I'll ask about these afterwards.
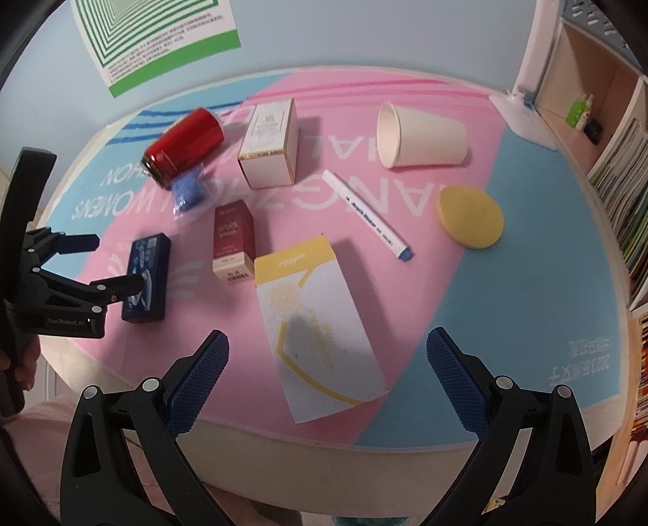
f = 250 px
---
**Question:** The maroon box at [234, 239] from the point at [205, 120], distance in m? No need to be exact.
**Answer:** About 0.18 m

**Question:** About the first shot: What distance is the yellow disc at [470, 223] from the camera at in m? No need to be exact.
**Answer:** About 0.20 m

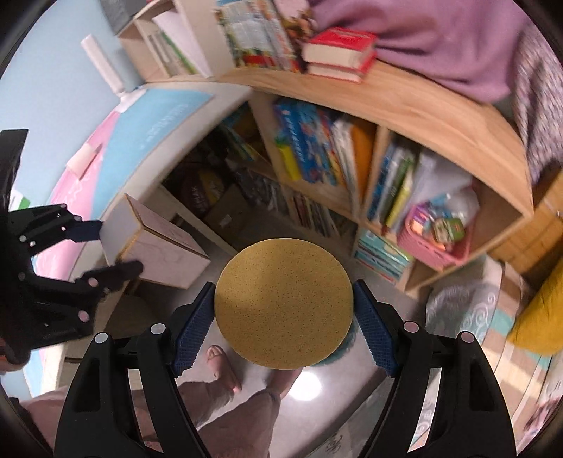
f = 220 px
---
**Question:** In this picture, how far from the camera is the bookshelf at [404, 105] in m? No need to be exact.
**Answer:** About 0.27 m

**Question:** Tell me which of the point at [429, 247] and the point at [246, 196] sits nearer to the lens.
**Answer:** The point at [429, 247]

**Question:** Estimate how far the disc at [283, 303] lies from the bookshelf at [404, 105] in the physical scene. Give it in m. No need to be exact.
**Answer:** About 0.35 m

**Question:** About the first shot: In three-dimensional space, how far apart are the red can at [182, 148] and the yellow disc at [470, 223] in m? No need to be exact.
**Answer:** About 0.32 m

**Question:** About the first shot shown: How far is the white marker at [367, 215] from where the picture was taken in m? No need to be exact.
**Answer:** About 0.21 m

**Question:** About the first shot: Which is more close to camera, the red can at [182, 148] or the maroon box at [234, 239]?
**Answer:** The maroon box

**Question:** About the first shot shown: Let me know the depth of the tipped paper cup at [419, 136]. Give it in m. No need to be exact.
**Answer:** About 0.20 m

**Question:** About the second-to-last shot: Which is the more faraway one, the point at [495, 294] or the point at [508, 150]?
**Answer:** The point at [508, 150]

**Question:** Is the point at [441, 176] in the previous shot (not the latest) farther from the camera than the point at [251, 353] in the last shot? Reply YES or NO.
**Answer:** YES

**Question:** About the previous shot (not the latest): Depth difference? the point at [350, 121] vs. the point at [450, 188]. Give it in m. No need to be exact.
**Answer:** About 0.07 m

